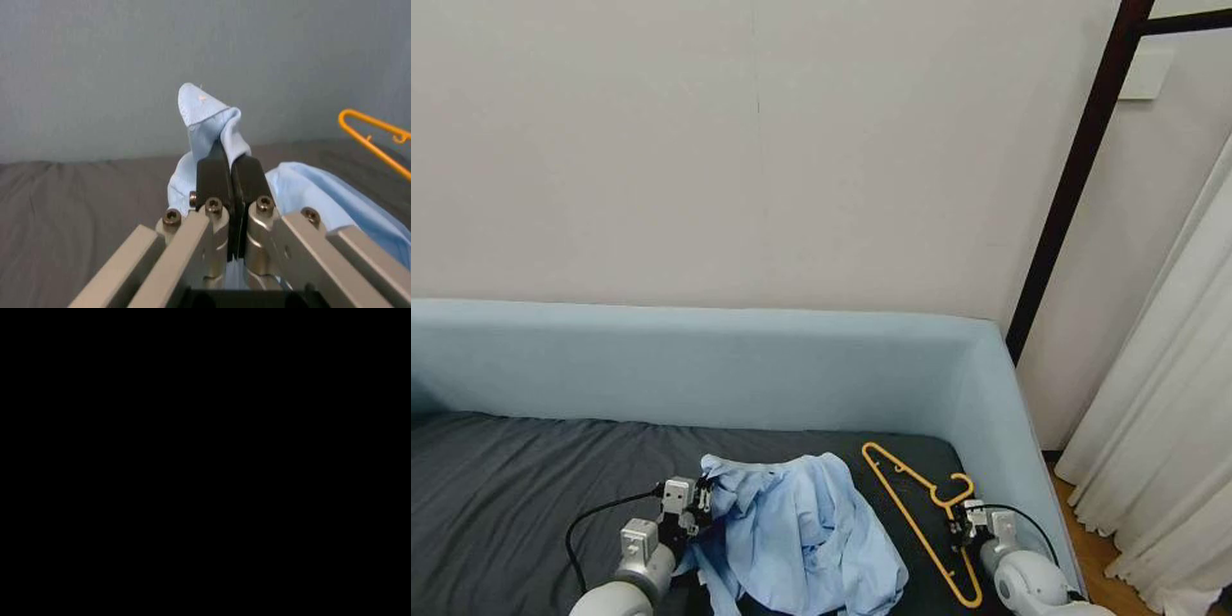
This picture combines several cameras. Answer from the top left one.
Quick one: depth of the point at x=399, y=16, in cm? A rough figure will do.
approximately 51 centimeters
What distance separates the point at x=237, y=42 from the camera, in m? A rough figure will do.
approximately 0.50 meters
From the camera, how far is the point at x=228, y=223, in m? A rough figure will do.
approximately 0.09 meters
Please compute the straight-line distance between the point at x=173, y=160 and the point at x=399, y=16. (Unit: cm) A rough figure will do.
approximately 63 centimeters
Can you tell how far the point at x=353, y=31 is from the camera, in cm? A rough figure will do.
approximately 52 centimeters
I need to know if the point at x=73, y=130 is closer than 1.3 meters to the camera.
yes
